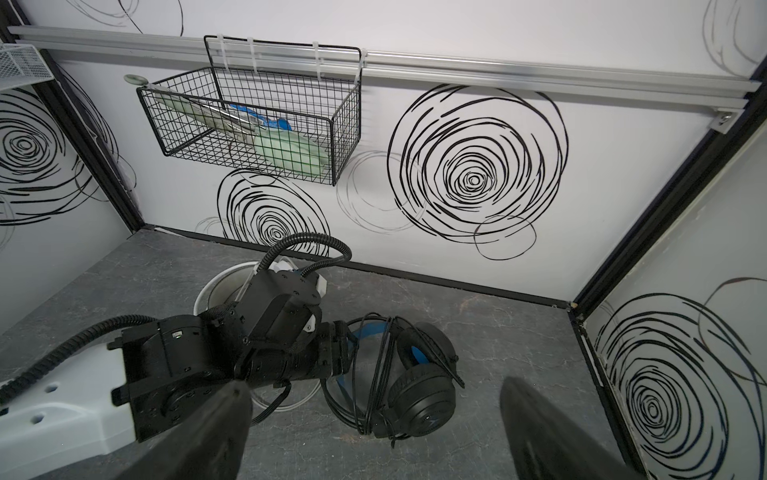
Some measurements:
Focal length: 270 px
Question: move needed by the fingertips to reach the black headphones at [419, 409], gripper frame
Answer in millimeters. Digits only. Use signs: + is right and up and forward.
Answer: (54, -216, 131)

